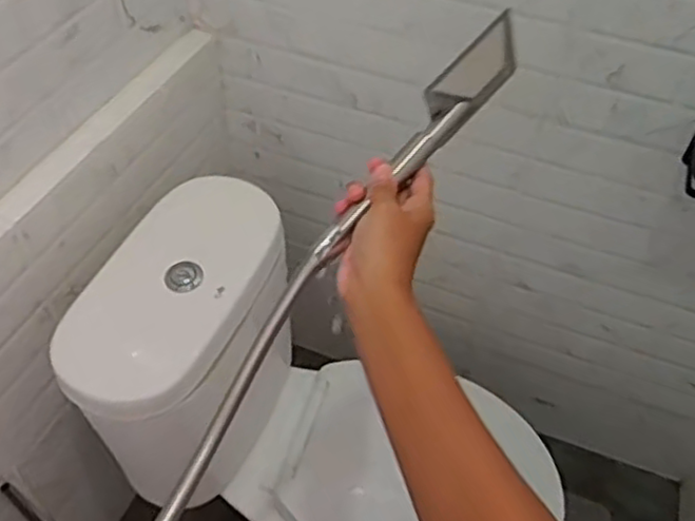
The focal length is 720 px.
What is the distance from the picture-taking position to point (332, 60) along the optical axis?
104.7 cm

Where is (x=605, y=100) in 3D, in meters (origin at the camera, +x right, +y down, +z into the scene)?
(0.338, -0.212, 0.936)

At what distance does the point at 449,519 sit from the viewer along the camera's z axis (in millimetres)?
449

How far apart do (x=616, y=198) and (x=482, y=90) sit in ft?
1.83

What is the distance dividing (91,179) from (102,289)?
15.0 centimetres

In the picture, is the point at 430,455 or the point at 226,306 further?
the point at 226,306

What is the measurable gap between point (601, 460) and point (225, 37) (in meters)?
1.11

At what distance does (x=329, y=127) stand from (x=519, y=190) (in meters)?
0.31

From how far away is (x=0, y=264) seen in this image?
83.2 cm

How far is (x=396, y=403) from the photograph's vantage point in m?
0.47

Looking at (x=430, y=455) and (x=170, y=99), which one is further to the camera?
(x=170, y=99)

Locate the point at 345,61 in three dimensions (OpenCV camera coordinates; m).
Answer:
(-0.004, -0.296, 1.040)

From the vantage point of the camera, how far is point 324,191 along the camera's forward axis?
124.2cm

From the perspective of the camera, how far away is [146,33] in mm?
976

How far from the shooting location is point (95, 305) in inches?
34.71

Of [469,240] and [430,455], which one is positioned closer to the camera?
[430,455]

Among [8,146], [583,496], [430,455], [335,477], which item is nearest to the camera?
[430,455]

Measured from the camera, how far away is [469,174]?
1.10 meters

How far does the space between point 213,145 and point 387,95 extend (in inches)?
14.41

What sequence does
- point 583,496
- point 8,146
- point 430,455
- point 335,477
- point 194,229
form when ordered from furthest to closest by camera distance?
1. point 583,496
2. point 335,477
3. point 194,229
4. point 8,146
5. point 430,455

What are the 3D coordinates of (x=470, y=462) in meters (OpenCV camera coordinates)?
(0.074, 0.121, 0.449)

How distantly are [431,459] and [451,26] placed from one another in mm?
651

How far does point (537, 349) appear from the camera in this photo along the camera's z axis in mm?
1360
